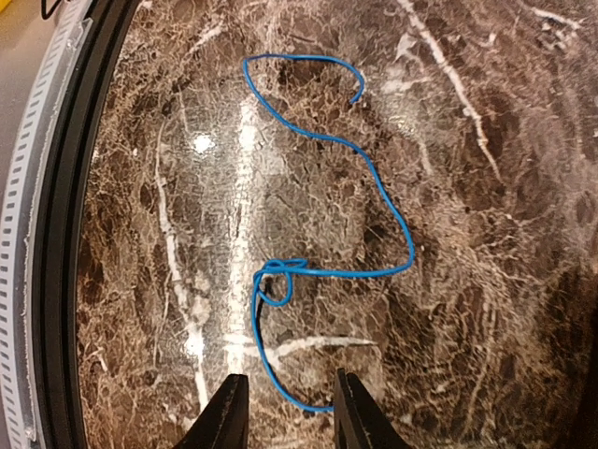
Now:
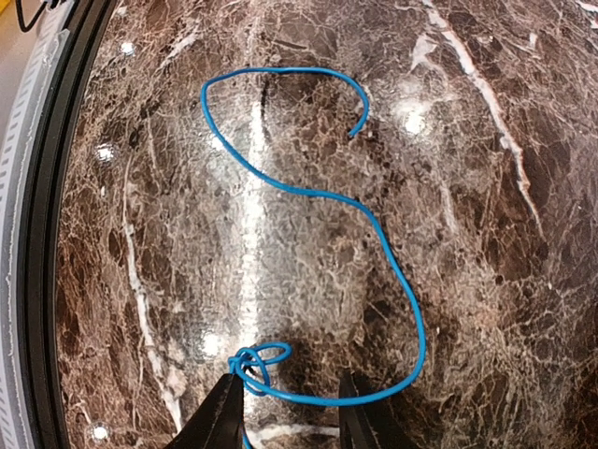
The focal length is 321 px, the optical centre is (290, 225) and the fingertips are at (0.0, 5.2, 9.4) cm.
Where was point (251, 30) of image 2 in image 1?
[269, 26]
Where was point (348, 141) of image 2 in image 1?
[348, 109]
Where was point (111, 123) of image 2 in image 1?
[143, 96]
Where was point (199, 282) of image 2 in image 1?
[226, 219]
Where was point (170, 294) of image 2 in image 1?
[199, 231]
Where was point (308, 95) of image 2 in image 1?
[317, 76]
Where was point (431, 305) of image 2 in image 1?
[415, 228]
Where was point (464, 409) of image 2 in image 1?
[450, 316]
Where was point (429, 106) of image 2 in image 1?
[409, 85]
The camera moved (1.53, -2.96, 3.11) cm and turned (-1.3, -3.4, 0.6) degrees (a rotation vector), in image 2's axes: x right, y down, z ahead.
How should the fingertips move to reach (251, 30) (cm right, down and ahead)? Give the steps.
Match in image 1: (269, 26)
Lens distortion: large, but it mostly cancels out here
Without the rotation = (269, 26) rotated by (1.3, 3.4, -0.6) degrees = (286, 16)
Parallax in x = 286 - 251 = 35 px
Pixels from centre = 286 - 290 = -4 px
Depth = (focal length * move right - pixels from centre * move ahead) / parallax = (321 * 1.53 - (-4) * 3.11) / 35 = (491.13 - (-12.44)) / 35 = 503.57 / 35 = 14.4 cm
Right of the camera ~ -2.0 cm
Down from the camera ~ -10.0 cm
From the fingertips = (right, down, depth) - fingertips = (-2.0, -10.0, 14.4) - (0.0, 5.2, 9.4) = (-2.0, -15.2, 5.0) cm
If I closed now, would that point be between the fingertips? no
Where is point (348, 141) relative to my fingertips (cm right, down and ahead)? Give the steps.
Match in image 1: (348, 109)
Lens distortion: too large to triangulate
Depth ~ 11.6 cm
Right of the camera = (x - centre x) * depth / focal length = (348 - 290) * 11.6 / 321 = 2.1 cm
Down from the camera = (y - centre y) * depth / focal length = (141 - 225) * 11.6 / 321 = -3.0 cm
From the fingertips = (right, down, depth) - fingertips = (2.1, -3.0, 11.6) - (0.0, 5.2, 9.4) = (2.1, -8.2, 2.2) cm
If I closed now, would that point be between the fingertips? no
